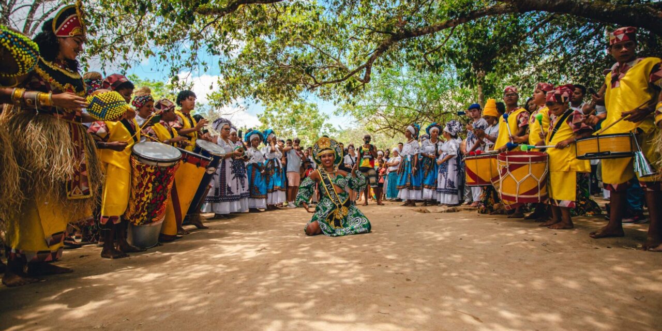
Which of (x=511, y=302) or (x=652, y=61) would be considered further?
(x=652, y=61)

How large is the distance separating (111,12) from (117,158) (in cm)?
482

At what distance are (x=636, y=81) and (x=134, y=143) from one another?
5.35m

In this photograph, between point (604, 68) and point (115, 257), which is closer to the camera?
point (115, 257)

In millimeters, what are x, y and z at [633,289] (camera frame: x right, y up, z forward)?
(2114, -866, 2545)

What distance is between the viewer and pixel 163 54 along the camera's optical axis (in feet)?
24.5

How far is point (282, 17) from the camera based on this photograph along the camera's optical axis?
1099 cm

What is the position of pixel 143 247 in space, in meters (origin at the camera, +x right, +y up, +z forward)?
(-2.30, -1.00, 4.45)

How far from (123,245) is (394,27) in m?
6.58

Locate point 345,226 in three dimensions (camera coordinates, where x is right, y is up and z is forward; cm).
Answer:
(20, -88, 521)

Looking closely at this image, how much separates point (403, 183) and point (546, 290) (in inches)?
299

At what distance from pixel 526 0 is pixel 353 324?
17.5 feet

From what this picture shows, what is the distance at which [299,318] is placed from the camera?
2.19 metres

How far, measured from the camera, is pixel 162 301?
254 cm

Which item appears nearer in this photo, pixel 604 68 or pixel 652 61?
pixel 652 61

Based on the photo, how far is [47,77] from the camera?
10.0ft

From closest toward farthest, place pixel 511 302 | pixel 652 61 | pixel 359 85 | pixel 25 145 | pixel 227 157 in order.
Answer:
pixel 511 302 < pixel 25 145 < pixel 652 61 < pixel 227 157 < pixel 359 85

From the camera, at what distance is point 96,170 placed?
11.0 ft

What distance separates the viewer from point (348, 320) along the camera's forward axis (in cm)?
214

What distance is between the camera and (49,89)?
122 inches

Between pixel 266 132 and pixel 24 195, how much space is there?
7.13m

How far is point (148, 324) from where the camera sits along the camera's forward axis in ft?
7.11

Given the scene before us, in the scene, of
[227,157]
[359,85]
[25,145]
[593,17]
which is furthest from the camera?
[359,85]
